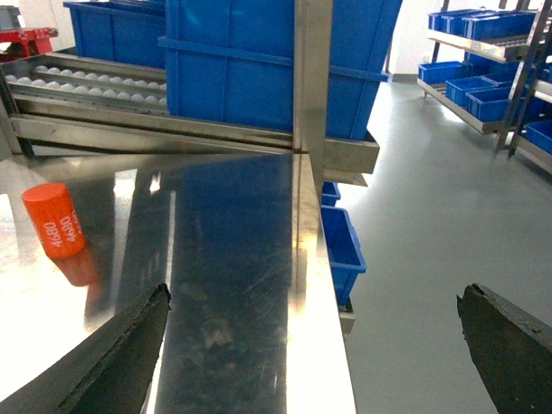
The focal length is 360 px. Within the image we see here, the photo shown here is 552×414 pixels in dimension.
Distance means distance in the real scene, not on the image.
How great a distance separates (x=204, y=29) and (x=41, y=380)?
31.00 inches

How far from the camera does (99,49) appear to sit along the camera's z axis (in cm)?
118.9

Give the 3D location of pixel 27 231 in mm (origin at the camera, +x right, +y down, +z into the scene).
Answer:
(-344, 34, 507)

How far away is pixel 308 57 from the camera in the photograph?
26.37 inches

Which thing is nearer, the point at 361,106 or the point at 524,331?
the point at 524,331

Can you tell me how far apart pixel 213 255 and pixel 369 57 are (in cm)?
54.2

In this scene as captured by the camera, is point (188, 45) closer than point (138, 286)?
No

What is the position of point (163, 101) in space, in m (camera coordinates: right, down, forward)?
(-0.302, -0.281, 0.984)

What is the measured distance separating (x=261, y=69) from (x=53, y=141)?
46.7 cm

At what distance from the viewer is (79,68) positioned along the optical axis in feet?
3.787

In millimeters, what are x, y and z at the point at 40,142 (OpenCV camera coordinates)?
(-508, -139, 792)

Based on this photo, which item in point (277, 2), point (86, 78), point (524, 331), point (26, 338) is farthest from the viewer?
point (86, 78)

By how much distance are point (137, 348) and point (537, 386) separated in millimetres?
86

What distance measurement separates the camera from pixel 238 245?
1.580ft

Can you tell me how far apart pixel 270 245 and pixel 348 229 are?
0.804m

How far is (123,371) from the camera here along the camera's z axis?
80mm

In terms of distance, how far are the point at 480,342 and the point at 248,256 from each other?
14.90 inches

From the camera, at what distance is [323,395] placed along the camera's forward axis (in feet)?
0.967

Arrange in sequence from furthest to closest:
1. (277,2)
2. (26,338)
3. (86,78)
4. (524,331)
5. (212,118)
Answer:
(86,78) → (212,118) → (277,2) → (26,338) → (524,331)

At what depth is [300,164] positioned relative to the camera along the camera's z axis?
0.722 m

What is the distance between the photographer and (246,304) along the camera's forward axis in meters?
0.386

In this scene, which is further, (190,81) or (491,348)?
(190,81)

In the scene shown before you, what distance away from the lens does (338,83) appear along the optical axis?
0.777 metres
